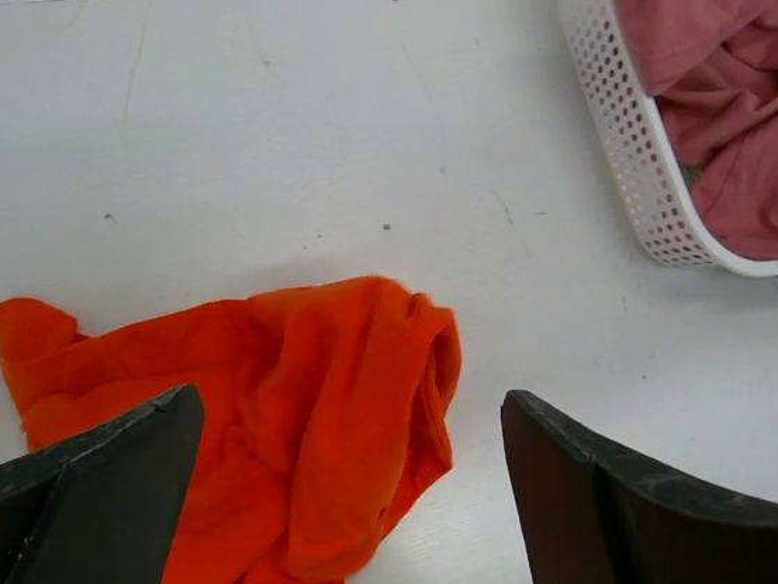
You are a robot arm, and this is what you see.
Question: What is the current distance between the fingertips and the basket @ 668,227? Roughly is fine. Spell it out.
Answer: Forty-one centimetres

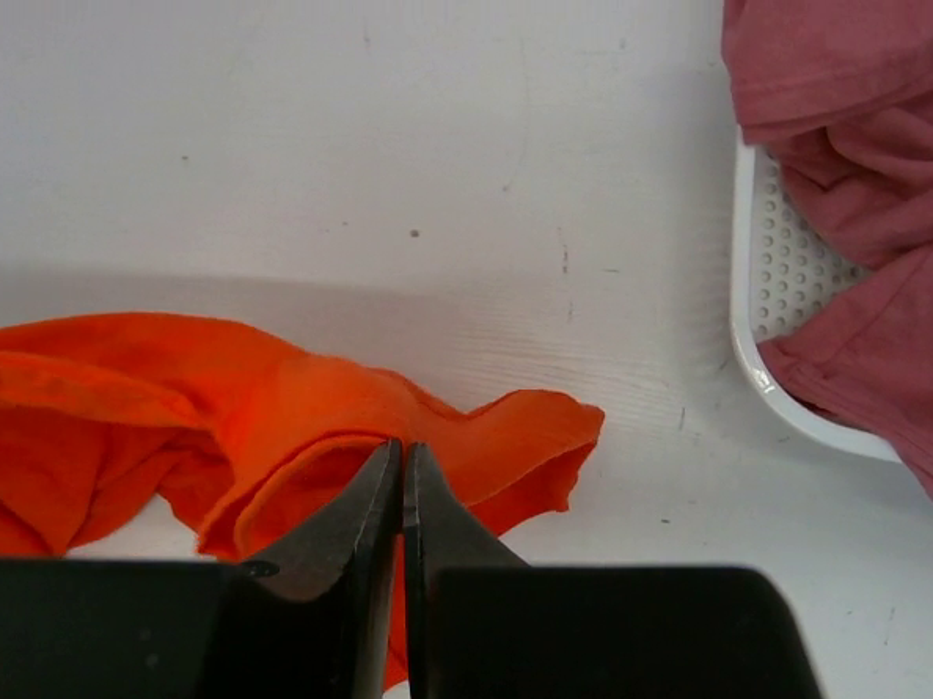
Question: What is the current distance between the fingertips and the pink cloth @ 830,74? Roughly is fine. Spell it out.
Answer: Thirty-one centimetres

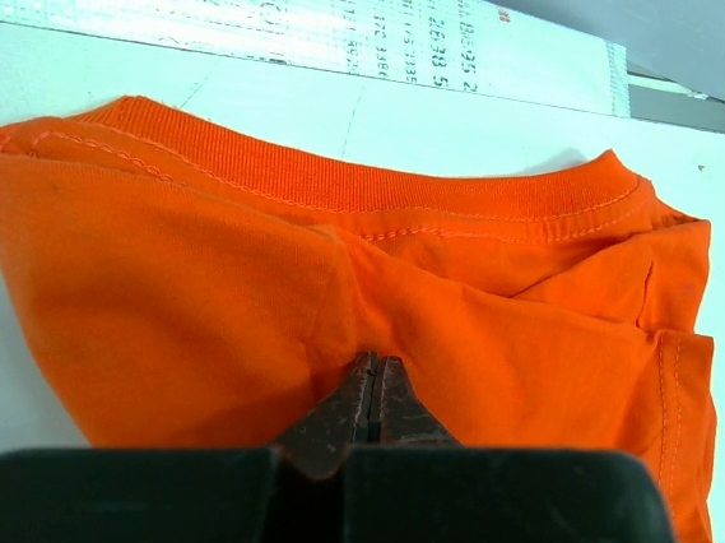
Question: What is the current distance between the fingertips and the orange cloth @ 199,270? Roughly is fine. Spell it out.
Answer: Six centimetres

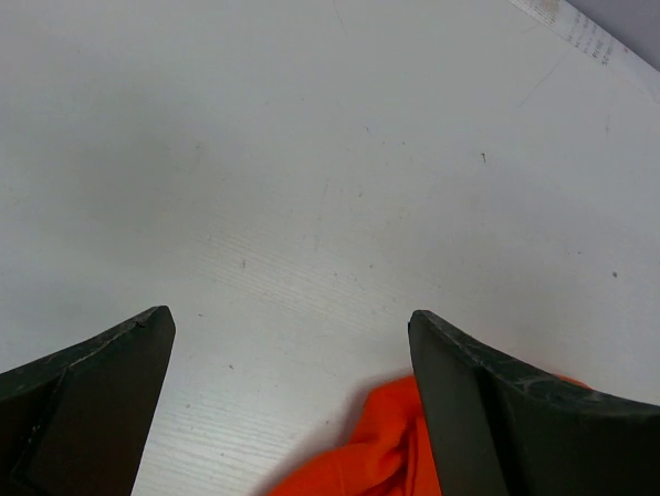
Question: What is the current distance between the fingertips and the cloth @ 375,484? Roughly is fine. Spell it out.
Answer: Twenty-five centimetres

